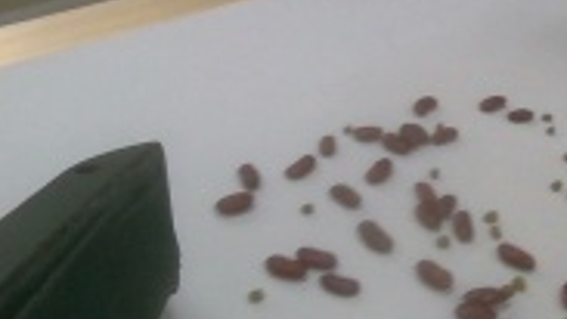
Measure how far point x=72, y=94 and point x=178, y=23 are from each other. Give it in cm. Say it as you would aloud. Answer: ten centimetres
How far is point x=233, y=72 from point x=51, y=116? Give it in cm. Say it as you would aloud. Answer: ten centimetres
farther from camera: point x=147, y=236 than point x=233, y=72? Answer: no
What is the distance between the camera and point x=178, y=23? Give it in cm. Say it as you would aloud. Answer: forty-five centimetres
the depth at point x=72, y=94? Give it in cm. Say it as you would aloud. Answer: thirty-eight centimetres
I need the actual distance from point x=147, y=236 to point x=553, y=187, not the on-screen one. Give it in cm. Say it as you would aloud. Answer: twenty-five centimetres
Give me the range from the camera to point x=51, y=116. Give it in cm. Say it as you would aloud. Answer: thirty-six centimetres
